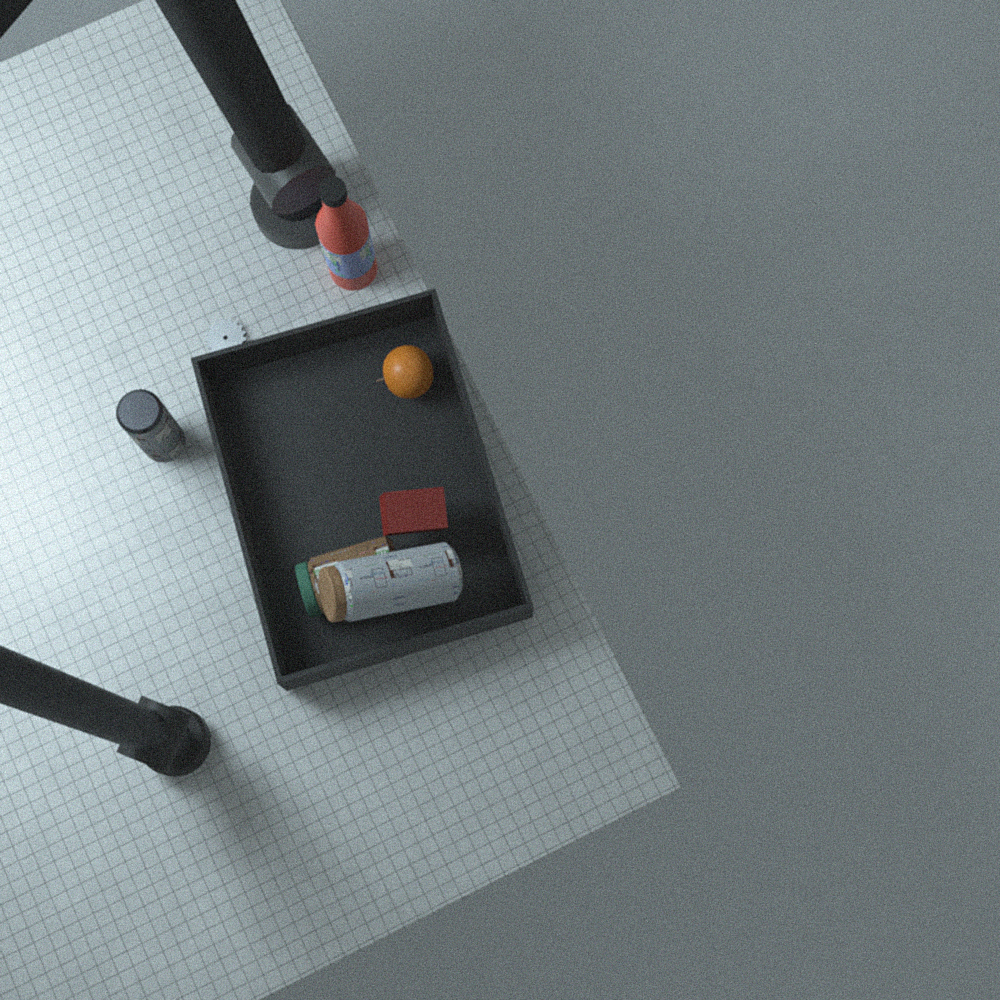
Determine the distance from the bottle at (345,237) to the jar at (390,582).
0.40m
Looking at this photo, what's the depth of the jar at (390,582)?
1.69m
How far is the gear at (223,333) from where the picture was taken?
1.89m
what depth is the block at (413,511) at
1.74m
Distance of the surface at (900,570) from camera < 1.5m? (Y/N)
N
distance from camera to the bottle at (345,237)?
1.76m
